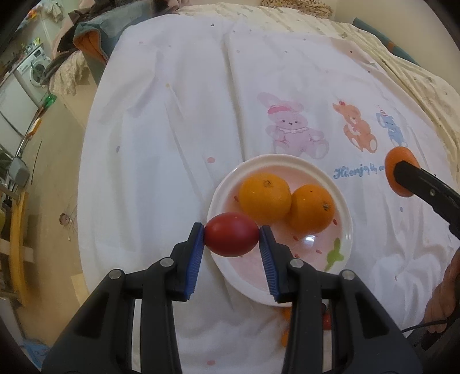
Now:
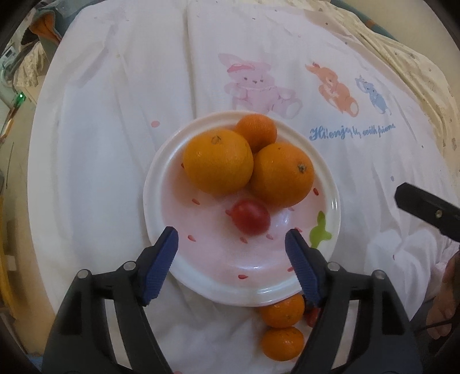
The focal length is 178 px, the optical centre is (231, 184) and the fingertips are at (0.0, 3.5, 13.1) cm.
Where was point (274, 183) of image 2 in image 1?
[305, 216]
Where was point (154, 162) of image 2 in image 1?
[215, 195]
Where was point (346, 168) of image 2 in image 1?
[361, 202]
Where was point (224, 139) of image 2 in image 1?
[273, 183]
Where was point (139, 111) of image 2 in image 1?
[195, 147]
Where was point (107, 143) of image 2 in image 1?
[170, 173]
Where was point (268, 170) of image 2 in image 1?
[301, 207]
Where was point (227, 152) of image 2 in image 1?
[274, 193]
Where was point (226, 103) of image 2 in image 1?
[268, 145]
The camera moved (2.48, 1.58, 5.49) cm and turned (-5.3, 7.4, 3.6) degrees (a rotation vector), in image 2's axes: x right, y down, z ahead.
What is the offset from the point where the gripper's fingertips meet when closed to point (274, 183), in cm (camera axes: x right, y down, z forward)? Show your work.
Same point in image 1: (305, 216)
Lens distortion: too large to triangulate
Depth by eye ≈ 14.7 cm
Right of the camera = (x − centre x) × depth ÷ focal length = (274 − 231) × 14.7 ÷ 178 = 3.6 cm
Down from the camera = (y − centre y) × depth ÷ focal length = (183 − 184) × 14.7 ÷ 178 = -0.1 cm
Offset = (right, down, depth) − fingertips = (3.6, -0.1, 14.7) − (0.0, 3.5, 13.1) = (3.6, -3.6, 1.6) cm
If I closed now, would that point be between the fingertips? no
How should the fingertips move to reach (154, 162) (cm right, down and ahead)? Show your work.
Same point in image 1: (215, 195)
Lens distortion: too large to triangulate
Depth by eye ≈ 15.2 cm
Right of the camera ≈ -7.1 cm
Down from the camera ≈ -2.0 cm
Offset = (right, down, depth) − fingertips = (-7.1, -2.0, 15.2) − (0.0, 3.5, 13.1) = (-7.1, -5.5, 2.1) cm
If I closed now, would that point be between the fingertips? no
